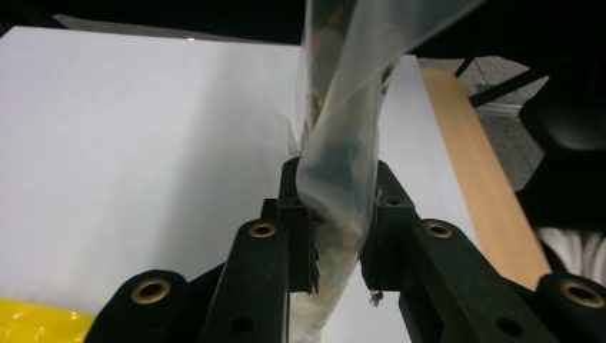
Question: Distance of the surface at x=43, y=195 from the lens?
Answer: Around 249 mm

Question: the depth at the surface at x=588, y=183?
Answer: Around 347 mm

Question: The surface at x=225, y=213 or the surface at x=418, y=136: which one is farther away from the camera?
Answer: The surface at x=418, y=136

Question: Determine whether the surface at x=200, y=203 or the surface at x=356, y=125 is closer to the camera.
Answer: The surface at x=356, y=125

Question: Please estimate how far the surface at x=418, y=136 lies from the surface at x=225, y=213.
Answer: Around 212 mm

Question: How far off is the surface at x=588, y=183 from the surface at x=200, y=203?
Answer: Around 416 mm

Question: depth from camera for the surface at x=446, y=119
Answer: Around 379 mm

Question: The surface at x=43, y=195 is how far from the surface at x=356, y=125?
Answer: Around 286 mm

